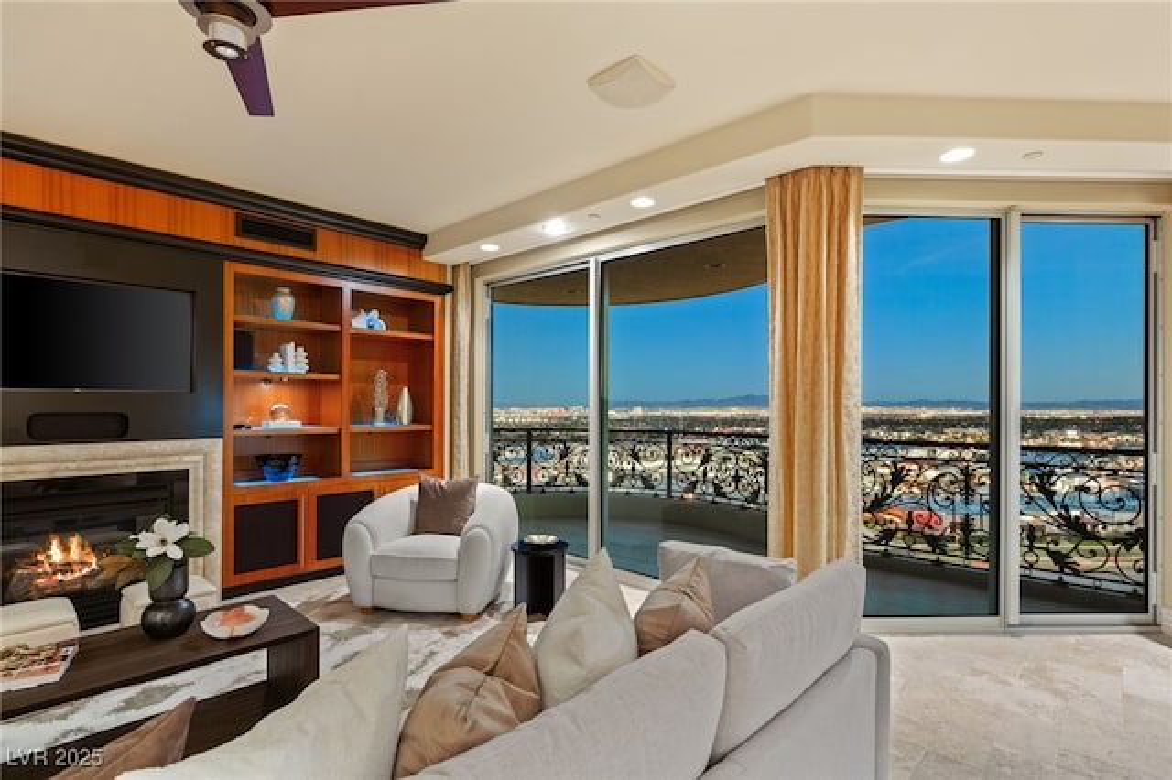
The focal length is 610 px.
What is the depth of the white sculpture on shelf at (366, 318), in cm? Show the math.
Edge pixels: (350, 322), (386, 325)
True size ≈ 29.3 cm
Size in pixels = √((386 − 350)² + (325 − 322)²) = 36 px
Depth = focal length × true size / size in pixels = 610 × 29.3 / 36 = 496.5 cm
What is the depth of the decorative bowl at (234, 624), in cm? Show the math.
Edge pixels: (199, 626), (269, 611)
True size ≈ 26.7 cm
Size in pixels = √((269 − 199)² + (626 − 611)²) = 72 px
Depth = focal length × true size / size in pixels = 610 × 26.7 / 72 = 226.2 cm
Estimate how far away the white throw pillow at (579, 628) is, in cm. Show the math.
Edge pixels: (604, 549), (545, 708)
True size ≈ 35.5 cm
Size in pixels = √((604 − 545)² + (708 − 549)²) = 170 px
Depth = focal length × true size / size in pixels = 610 × 35.5 / 170 = 127.4 cm
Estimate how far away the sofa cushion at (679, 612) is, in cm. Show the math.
Edge pixels: (634, 619), (711, 590)
True size ≈ 20.5 cm
Size in pixels = √((711 − 634)² + (619 − 590)²) = 82 px
Depth = focal length × true size / size in pixels = 610 × 20.5 / 82 = 152.5 cm
